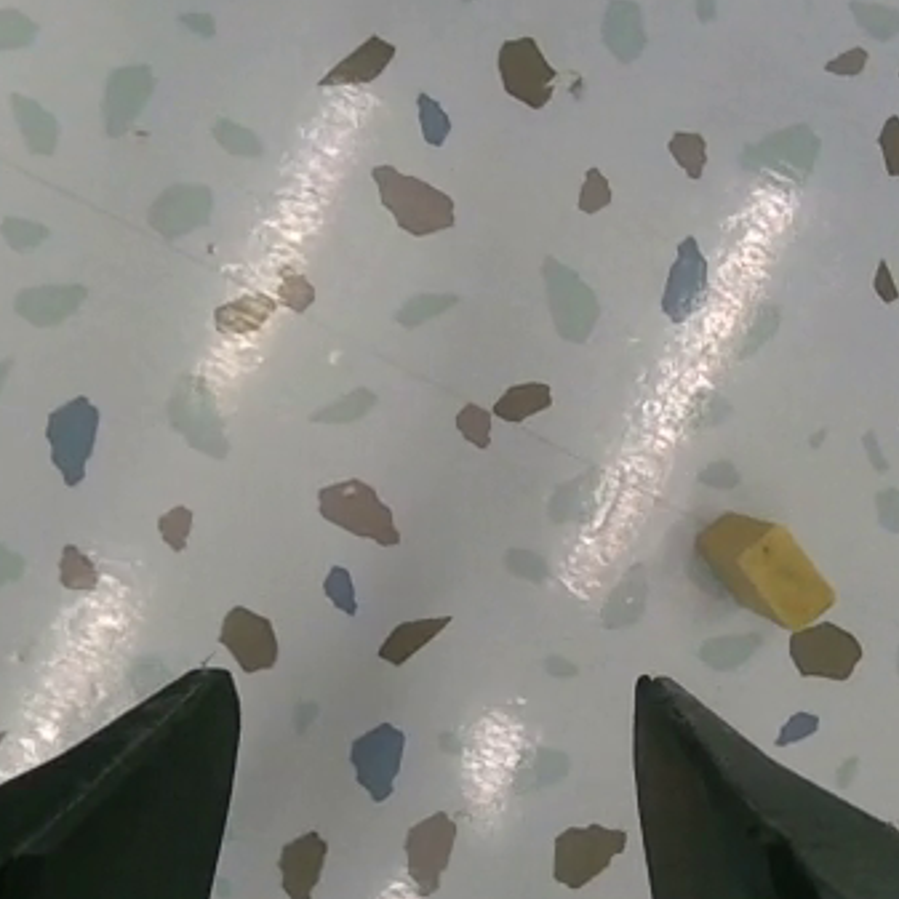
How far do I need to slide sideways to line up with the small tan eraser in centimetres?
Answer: Maybe 6.6 cm to the right.
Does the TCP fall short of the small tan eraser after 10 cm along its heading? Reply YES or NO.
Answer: NO.
